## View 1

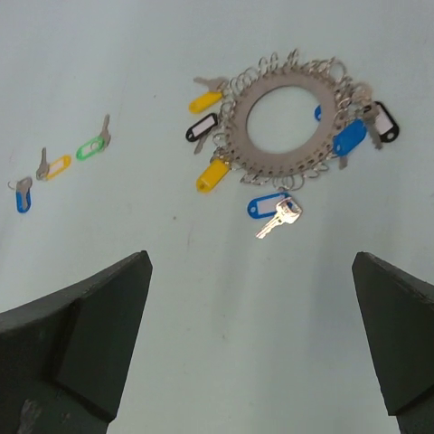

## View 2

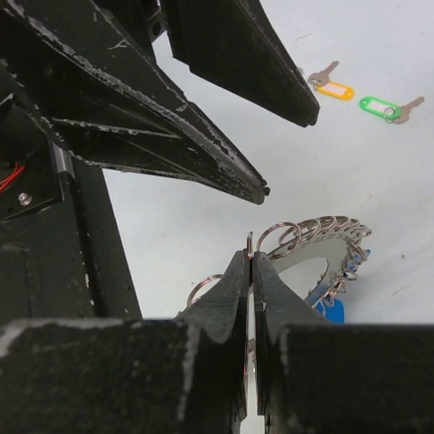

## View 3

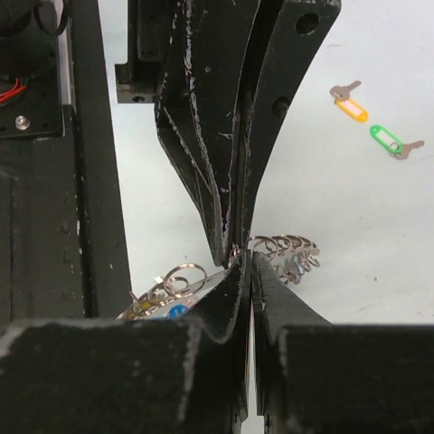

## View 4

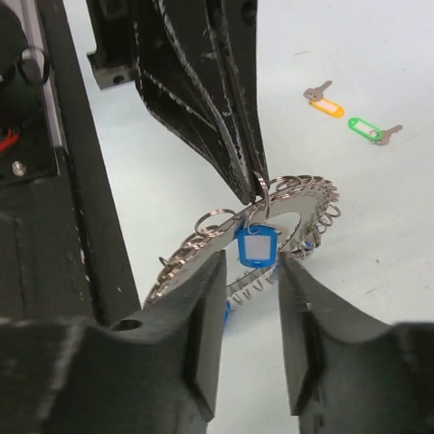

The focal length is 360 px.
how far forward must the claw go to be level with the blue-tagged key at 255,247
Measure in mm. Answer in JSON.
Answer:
{"estimate_mm": 27}
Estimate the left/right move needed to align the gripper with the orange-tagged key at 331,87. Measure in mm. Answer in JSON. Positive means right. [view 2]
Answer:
{"right_mm": 97}
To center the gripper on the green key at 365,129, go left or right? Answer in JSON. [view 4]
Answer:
{"estimate": "right"}
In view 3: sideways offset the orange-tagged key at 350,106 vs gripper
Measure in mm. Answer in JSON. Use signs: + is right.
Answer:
{"right_mm": 128}
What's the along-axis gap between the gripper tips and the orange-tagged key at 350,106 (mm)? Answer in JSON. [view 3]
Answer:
{"estimate_mm": 329}
